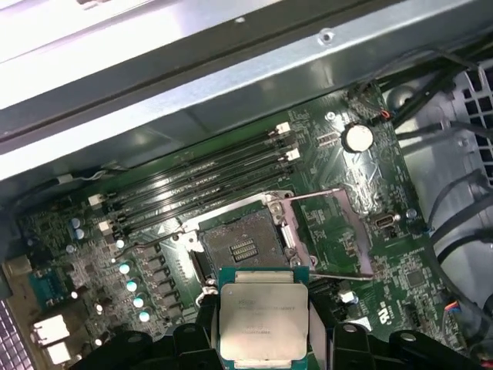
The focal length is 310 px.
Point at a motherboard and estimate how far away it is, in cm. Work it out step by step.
Position in the image: (306, 185)
Endpoints: (78, 318), (419, 213)
Span in pixels = √((419 − 78)² + (318 − 213)²) = 357 px
Actual span ≈ 28.4 cm
Depth = focal length × actual span ÷ span in pixels = 310 × 28.4 ÷ 357 = 24.7 cm
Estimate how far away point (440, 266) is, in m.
0.24
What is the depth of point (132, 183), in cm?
23.7
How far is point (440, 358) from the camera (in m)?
0.09
